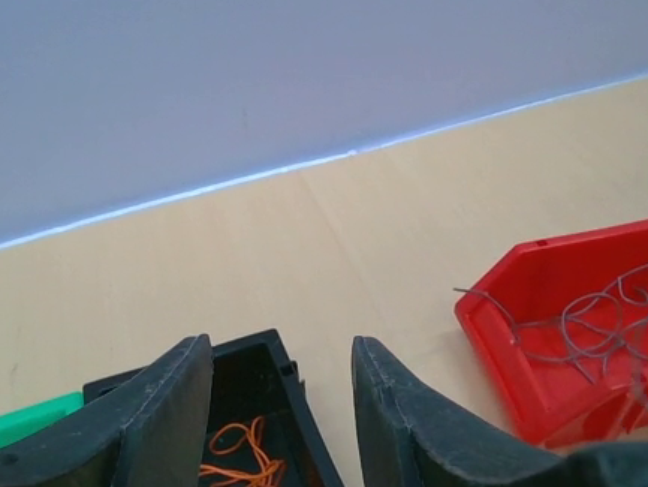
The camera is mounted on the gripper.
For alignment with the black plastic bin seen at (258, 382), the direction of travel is left.
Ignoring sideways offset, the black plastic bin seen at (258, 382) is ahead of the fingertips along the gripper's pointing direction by 10.4cm.
